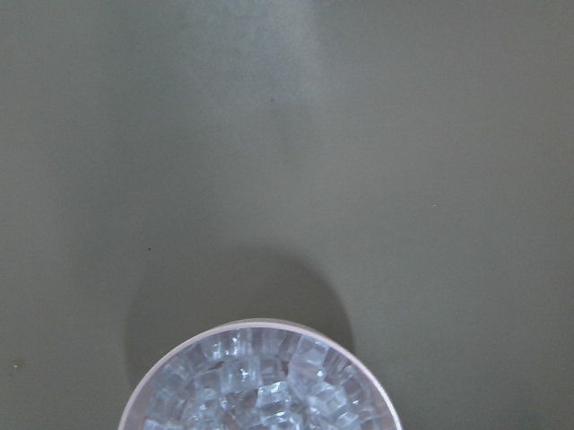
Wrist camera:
**Question:** From this vantage point, how far off is the point at (152, 130)? Measure in mm. No need to be exact. Reply in plain English.
**Answer:** From the look of it, the point at (152, 130) is 369 millimetres from the camera.

**Question:** Estimate the camera's range to the point at (398, 212). Measure in mm. No need to be exact. Reply in plain English.
**Answer:** Looking through the camera, the point at (398, 212) is about 371 millimetres away.

**Question:** Would the point at (253, 96) be more than 700 millimetres from the camera in this shot?
**Answer:** no

**Question:** Please tell me the depth of the point at (513, 353) as seen from the camera. Measure in mm. No need to be exact. Reply in plain English.
**Answer:** In camera coordinates, the point at (513, 353) has a depth of 375 millimetres.

